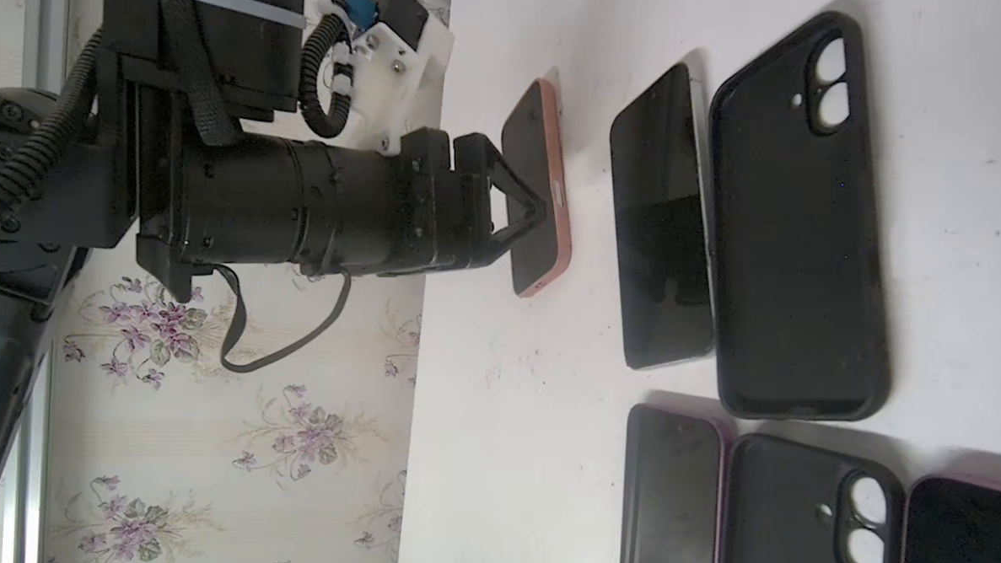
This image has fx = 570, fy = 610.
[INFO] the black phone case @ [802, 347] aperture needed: 75 millimetres.
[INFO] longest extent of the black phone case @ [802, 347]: 154 millimetres.
